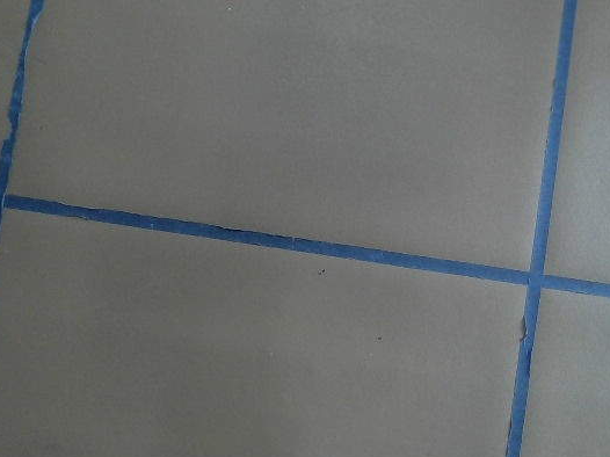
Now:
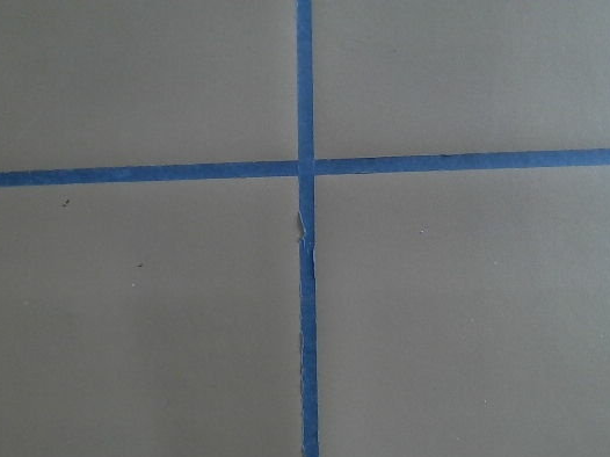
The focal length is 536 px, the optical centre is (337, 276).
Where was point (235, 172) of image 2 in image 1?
[475, 272]
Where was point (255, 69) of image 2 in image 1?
[505, 188]
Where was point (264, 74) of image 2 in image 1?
[512, 195]
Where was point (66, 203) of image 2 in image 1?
[322, 272]
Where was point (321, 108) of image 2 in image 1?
[555, 232]
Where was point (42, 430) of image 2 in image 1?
out of view
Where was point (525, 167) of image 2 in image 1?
out of view
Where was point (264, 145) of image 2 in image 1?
[503, 254]
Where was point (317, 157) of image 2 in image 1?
[545, 272]
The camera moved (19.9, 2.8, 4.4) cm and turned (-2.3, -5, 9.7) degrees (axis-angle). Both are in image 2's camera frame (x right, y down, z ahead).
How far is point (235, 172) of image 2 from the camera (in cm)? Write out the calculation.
Match in image 1: (475, 272)
Lens distortion: small
Corrected for the turn = (475, 272) rotated by (2.3, 5, -9.7) degrees = (522, 222)
Shift in x = 522 - 235 = 287 px
Pixels from centre = 522 - 337 = 185 px
Depth = (focal length * move right - pixels from centre * move ahead) / shift = (536 * 19.9 - 185 * 4.4) / 287 = (10666.4 - 814) / 287 = 9852.4 / 287 = 34.3 cm
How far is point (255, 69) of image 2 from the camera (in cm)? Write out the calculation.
Match in image 1: (505, 188)
Lens distortion: small
Corrected for the turn = (505, 188) rotated by (2.3, 5, -9.7) degrees = (539, 130)
Shift in x = 539 - 255 = 284 px
Pixels from centre = 539 - 337 = 202 px
Depth = (focal length * move right - pixels from centre * move ahead) / shift = (536 * 19.9 - 202 * 4.4) / 284 = (10666.4 - 888.8) / 284 = 9777.6 / 284 = 34.4 cm
